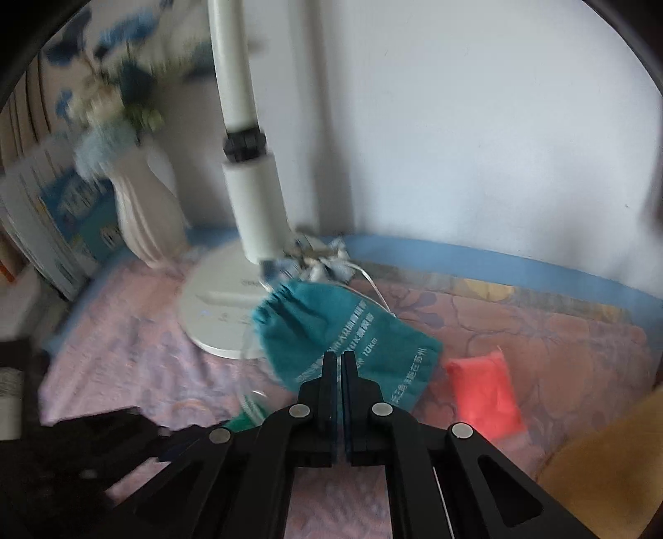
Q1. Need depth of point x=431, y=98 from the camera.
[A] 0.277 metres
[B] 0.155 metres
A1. B

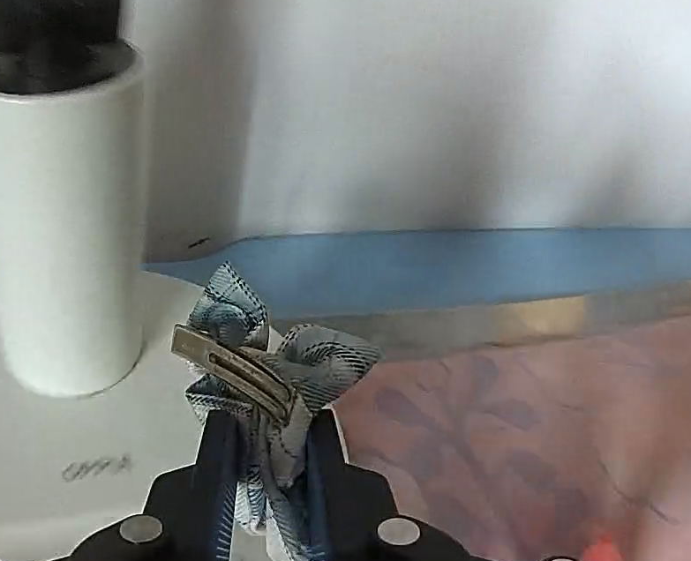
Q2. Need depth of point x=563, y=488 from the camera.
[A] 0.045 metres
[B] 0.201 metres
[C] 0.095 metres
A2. B

